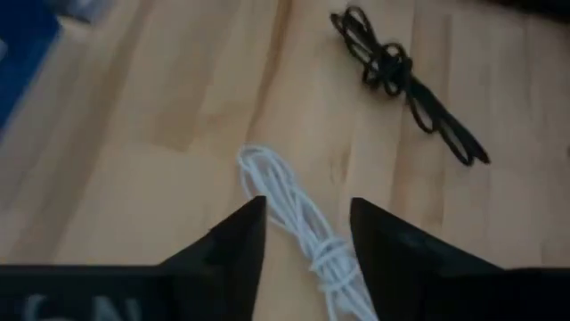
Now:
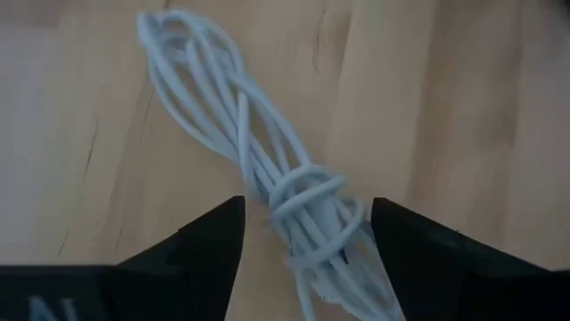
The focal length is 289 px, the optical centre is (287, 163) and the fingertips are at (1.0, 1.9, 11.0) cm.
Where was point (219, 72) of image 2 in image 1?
[286, 186]
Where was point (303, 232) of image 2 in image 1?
[331, 272]
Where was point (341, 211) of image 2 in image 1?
[351, 261]
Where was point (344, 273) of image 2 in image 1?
[353, 294]
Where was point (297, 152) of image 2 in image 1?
[329, 231]
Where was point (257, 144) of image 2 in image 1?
[309, 227]
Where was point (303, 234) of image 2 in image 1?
[331, 273]
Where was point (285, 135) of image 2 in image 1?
[321, 222]
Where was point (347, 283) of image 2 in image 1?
[355, 299]
